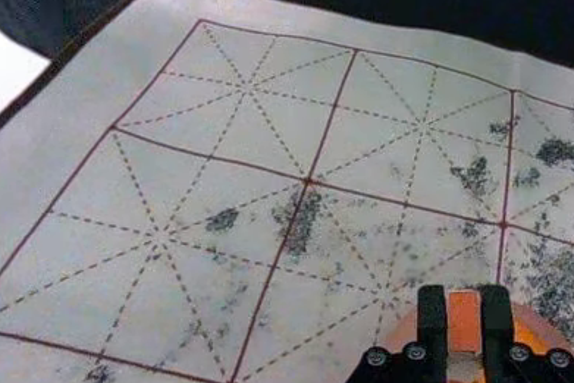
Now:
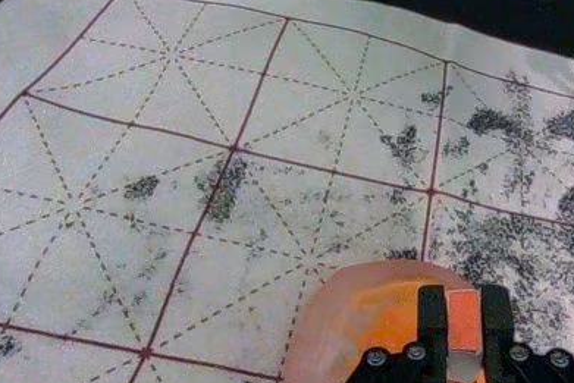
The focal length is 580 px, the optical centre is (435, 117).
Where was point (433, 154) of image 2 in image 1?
[504, 186]
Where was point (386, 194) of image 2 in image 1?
[458, 227]
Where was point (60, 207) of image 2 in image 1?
[148, 239]
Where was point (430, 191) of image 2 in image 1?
[502, 224]
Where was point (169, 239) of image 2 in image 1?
[249, 272]
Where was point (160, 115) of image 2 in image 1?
[237, 147]
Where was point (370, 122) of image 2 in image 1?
[440, 153]
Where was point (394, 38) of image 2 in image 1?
[460, 68]
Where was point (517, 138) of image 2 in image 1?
out of view
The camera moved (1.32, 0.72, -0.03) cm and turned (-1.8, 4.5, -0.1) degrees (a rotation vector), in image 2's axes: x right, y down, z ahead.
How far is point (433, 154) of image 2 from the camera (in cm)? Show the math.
Same point in image 1: (504, 186)
Lens distortion: small
Without the rotation = (504, 186) rotated by (1.8, -4.5, 0.1) degrees = (458, 167)
Shift in x = 458 - 433 = 25 px
Pixels from centre = 458 - 435 = 23 px
Depth = (focal length * move right - pixels from centre * move ahead) / shift = (580 * 1.32 - 23 * (-0.03)) / 25 = (765.6 - (-0.69)) / 25 = 766.29 / 25 = 30.7 cm
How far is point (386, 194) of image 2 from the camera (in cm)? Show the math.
Same point in image 1: (458, 227)
Lens distortion: small
Without the rotation = (458, 227) rotated by (1.8, -4.5, 0.1) degrees = (412, 208)
Shift in x = 412 - 386 = 26 px
Pixels from centre = 412 - 435 = -23 px
Depth = (focal length * move right - pixels from centre * move ahead) / shift = (580 * 1.32 - (-23) * (-0.03)) / 26 = (765.6 - 0.69) / 26 = 764.91 / 26 = 29.4 cm
